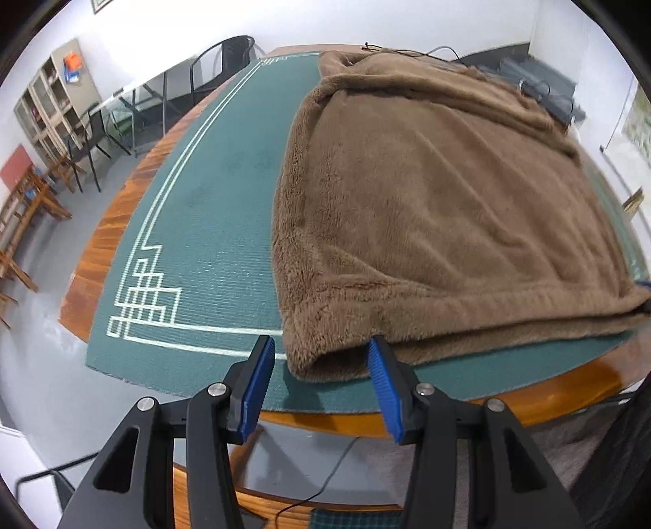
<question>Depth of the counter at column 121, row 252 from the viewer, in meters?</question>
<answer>0.19</answer>
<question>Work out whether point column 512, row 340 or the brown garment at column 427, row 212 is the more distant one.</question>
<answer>brown garment at column 427, row 212</answer>
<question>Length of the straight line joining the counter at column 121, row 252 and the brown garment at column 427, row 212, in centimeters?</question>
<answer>27</answer>
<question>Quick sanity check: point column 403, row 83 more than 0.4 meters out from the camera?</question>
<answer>No</answer>
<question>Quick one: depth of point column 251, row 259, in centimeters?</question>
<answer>17</answer>
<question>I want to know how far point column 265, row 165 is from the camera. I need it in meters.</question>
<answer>0.22</answer>
